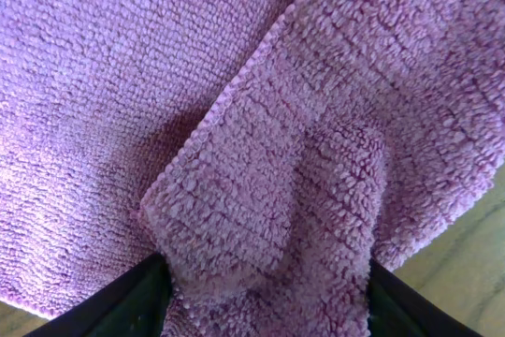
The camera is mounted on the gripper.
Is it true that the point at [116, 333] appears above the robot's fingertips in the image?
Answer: no
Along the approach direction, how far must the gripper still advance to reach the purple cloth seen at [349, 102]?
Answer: about 0.5 inches
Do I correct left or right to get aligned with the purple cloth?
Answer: right
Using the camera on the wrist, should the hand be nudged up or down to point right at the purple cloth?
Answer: up
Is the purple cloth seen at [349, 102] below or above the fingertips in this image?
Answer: above
